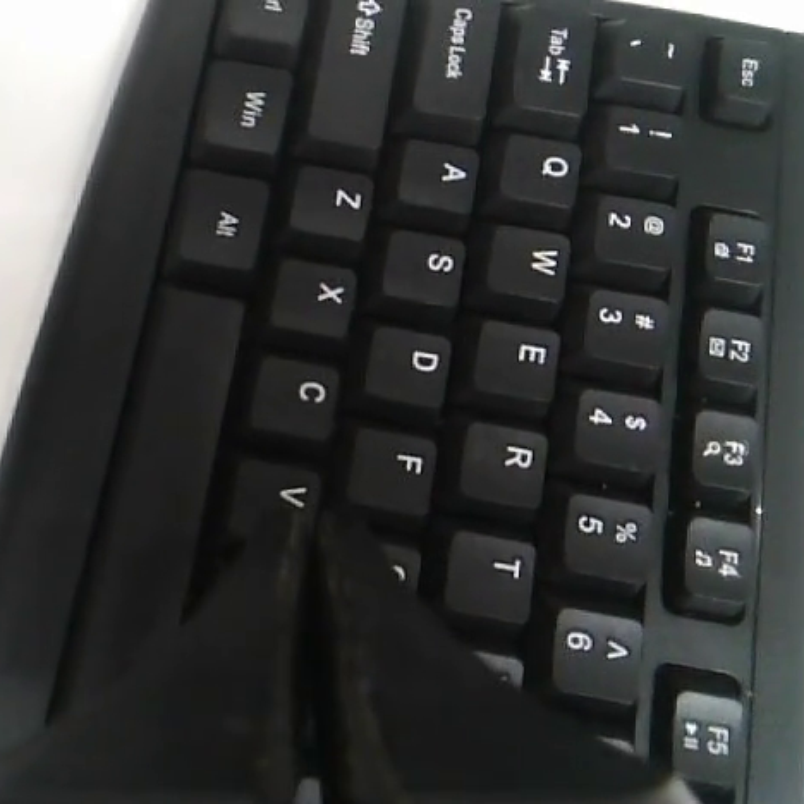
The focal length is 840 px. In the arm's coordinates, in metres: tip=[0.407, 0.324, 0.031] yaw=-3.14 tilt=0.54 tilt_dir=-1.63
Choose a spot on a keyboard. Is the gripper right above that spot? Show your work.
Keyboard: pixel (459, 274)
Where the gripper would land: (300, 602)
Gap right in the image ≈ 0.029 m
Gap up in the image ≈ 0.059 m
Image right, in the arm's axes = (cos(yaw), sin(yaw)) = (cos(-3.14), sin(-3.14)) = (-1.000, -0.002)
Image up, in the arm's axes = (-sin(yaw), cos(yaw)) = (0.002, -1.000)
Move = gap right · image right + gap up · image up = 0.029 · (-1.000, -0.002) + 0.059 · (0.002, -1.000) = (-0.029, -0.059) m
Target = tip + move = (0.407, 0.324) + (-0.029, -0.059) = (0.378, 0.265) m
Length of the move = √((-0.029)² + (-0.059)²) = 0.066 m
Lined up (within 0.02 m)? 0.066 ≥ 0.02, so no
